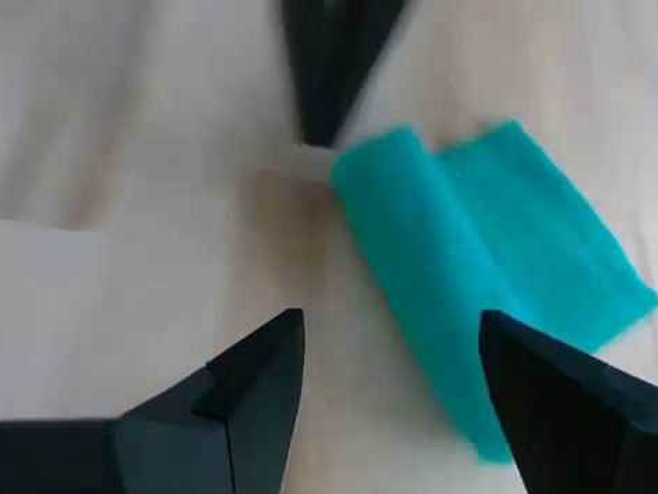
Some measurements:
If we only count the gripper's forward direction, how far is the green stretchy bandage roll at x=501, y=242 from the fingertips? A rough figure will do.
7 centimeters.
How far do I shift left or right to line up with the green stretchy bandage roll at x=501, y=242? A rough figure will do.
Estimate: 5 centimeters right.
